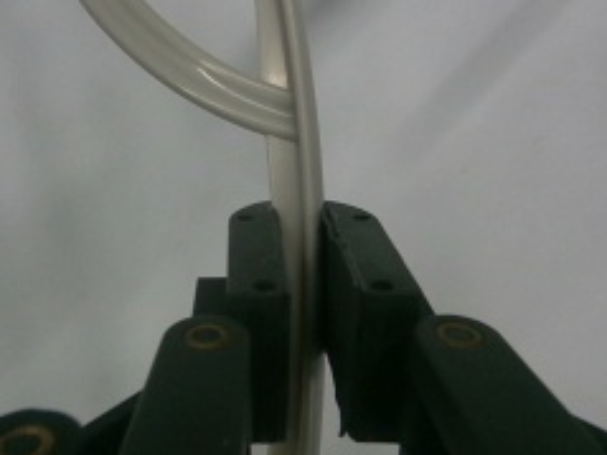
Between the surface at (493, 11) and the surface at (21, 367), the one that lies farther from the camera is the surface at (493, 11).
The estimated distance from the surface at (39, 113) to the surface at (493, 11) is 15.0cm.
From where the picture was taken, the surface at (206, 123) is about 16.6cm away.
The surface at (306, 268) lies at a distance from the surface at (206, 123) of about 8.7cm.
Measured from the camera, the surface at (39, 113) is 15.7cm away.
